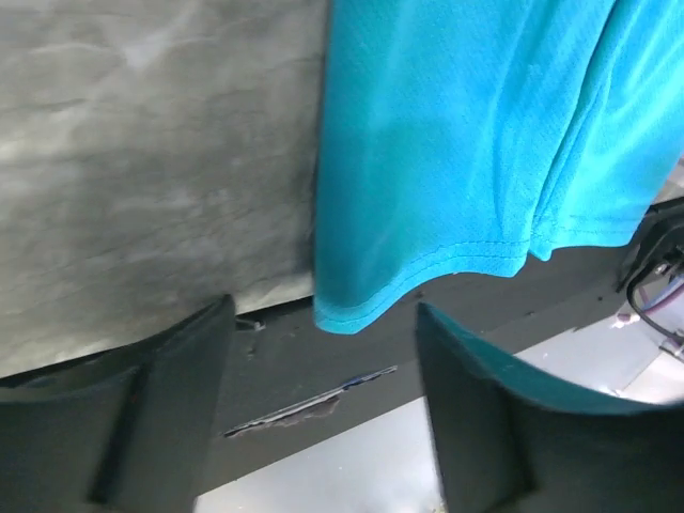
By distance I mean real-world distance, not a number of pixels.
**What's the spatial distance between point column 262, row 16 and point column 515, row 336? Round it.**
Approx. 11 inches

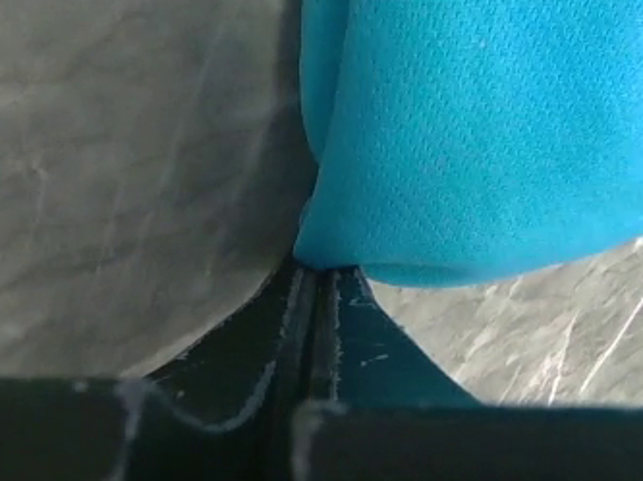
**What's the spatial distance between point column 64, row 350 and point column 240, row 114? Round it.**
Approx. 2 inches

